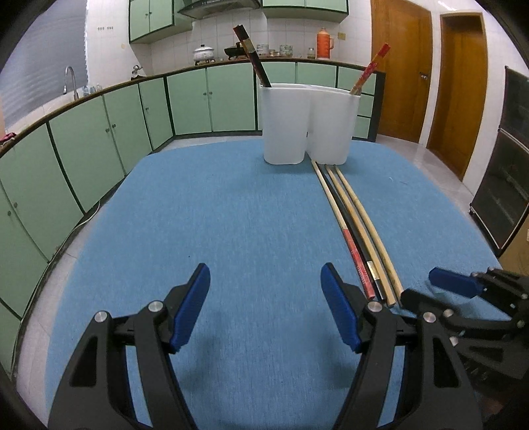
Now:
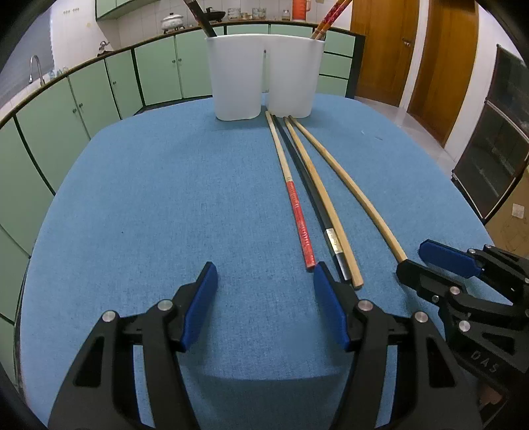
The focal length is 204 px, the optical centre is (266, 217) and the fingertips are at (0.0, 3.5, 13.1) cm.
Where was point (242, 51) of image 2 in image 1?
[293, 103]
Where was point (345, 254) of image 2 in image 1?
[381, 280]
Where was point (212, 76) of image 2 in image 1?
[264, 123]
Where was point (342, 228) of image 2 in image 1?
[378, 260]
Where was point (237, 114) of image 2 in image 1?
[284, 159]
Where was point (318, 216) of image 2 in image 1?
[360, 252]
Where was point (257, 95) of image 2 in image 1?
[303, 143]
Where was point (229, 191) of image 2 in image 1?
[288, 229]
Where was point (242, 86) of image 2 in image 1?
[292, 135]
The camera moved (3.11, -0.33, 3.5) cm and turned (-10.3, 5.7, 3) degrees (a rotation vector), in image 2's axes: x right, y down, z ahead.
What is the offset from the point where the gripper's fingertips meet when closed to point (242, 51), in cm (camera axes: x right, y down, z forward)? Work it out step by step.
Same point in image 1: (293, 103)
Lens distortion: too large to triangulate
Estimated depth: about 17.1 cm
Right of the camera: about -2.7 cm
Down from the camera: about -18.7 cm
From the fingertips = (right, down, depth) - fingertips = (-2.7, -18.7, 17.1) - (0.0, 3.5, 13.1) = (-2.7, -22.2, 4.0) cm
Would the fingertips close on that exact spot? no
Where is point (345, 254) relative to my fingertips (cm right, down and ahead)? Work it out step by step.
Same point in image 1: (381, 280)
Lens distortion: too large to triangulate
Estimated depth: about 12.0 cm
Right of the camera: about 5.0 cm
Down from the camera: about 2.3 cm
From the fingertips = (right, down, depth) - fingertips = (5.0, 2.3, 12.0) - (0.0, 3.5, 13.1) = (5.0, -1.2, -1.1) cm
Would the fingertips close on that exact spot? maybe
